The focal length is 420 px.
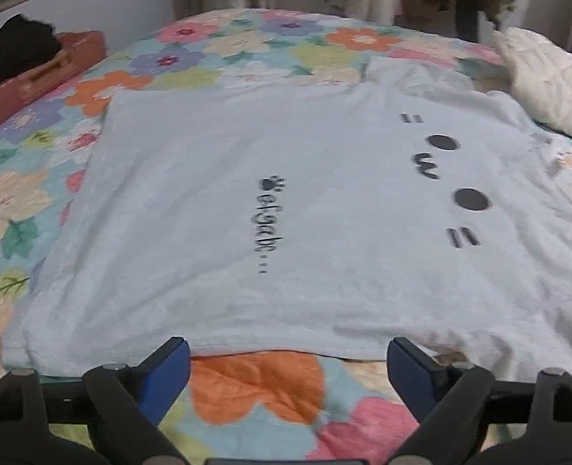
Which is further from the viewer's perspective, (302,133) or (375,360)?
(302,133)

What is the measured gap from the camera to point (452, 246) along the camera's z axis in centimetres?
42.3

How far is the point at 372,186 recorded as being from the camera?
0.491 m

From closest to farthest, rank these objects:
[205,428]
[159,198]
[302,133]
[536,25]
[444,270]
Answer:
[205,428]
[444,270]
[159,198]
[302,133]
[536,25]

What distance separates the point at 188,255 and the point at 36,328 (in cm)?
17.0

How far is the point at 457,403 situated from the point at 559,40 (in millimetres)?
1778

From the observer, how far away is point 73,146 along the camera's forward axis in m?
0.574

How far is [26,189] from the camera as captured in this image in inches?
19.91

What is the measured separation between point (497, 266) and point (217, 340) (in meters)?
0.290

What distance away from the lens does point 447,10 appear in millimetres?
1178

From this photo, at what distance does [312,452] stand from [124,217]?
32.1cm

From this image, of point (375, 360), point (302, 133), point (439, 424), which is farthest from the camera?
point (302, 133)

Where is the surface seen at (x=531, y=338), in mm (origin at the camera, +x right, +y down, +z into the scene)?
(231, 97, 339)

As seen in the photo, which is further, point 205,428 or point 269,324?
point 269,324

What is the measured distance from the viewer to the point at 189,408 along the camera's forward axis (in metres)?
0.301

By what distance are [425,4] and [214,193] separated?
111.8 centimetres

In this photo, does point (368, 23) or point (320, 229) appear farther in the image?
point (368, 23)

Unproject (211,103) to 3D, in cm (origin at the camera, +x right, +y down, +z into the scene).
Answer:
(-11.5, -20.2, 63.3)

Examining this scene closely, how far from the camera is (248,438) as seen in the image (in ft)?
0.932

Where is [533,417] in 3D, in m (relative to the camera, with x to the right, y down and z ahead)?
(0.050, 0.037, 0.068)

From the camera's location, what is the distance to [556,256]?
408 millimetres

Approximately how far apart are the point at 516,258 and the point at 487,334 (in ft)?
0.407

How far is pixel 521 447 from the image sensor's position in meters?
0.058
